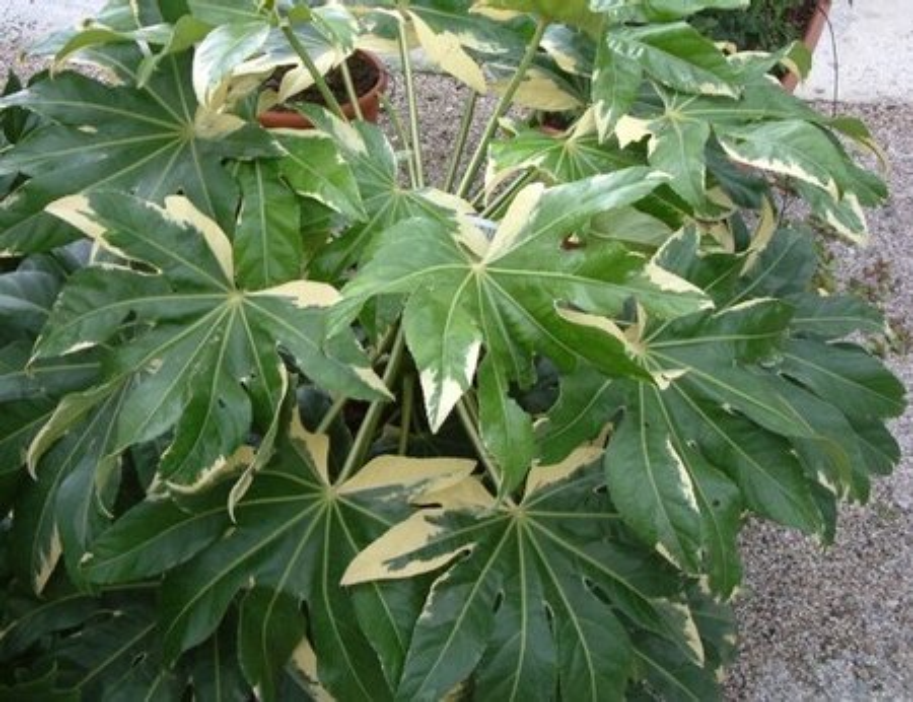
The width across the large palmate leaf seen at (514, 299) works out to 0.2 m.
